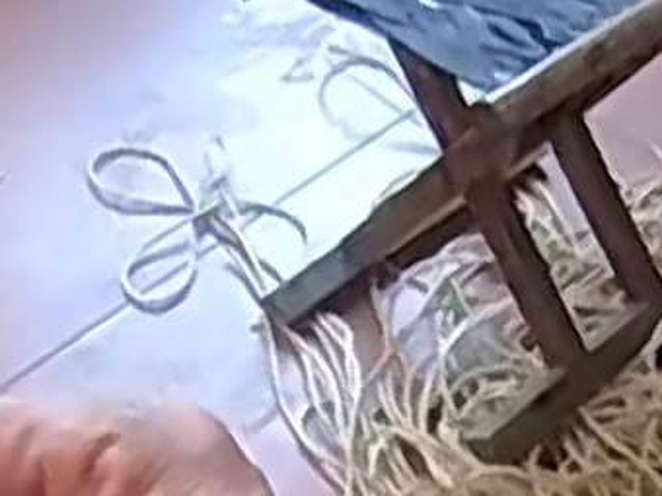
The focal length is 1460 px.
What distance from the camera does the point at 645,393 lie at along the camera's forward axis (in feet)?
3.486

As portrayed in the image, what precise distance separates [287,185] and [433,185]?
246 millimetres

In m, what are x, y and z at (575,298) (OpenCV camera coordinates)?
(0.199, 0.041, 1.179)

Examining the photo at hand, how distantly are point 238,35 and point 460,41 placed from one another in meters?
0.552

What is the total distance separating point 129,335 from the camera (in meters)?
1.155

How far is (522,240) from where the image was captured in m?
1.052

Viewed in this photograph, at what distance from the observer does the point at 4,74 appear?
4.499 ft

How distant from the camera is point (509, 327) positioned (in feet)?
3.724

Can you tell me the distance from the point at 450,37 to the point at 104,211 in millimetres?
438

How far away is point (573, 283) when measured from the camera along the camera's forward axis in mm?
1191

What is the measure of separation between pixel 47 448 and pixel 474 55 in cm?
61.4

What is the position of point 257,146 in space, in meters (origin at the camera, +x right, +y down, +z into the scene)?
(-0.065, -0.090, 1.329)

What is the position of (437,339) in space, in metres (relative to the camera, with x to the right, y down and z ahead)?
(0.082, 0.071, 1.131)

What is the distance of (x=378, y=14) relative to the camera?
2.980 ft

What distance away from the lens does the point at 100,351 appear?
114.3 centimetres

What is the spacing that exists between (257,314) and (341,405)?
117mm

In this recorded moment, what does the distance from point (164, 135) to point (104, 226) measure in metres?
0.130

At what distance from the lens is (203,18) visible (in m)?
1.444
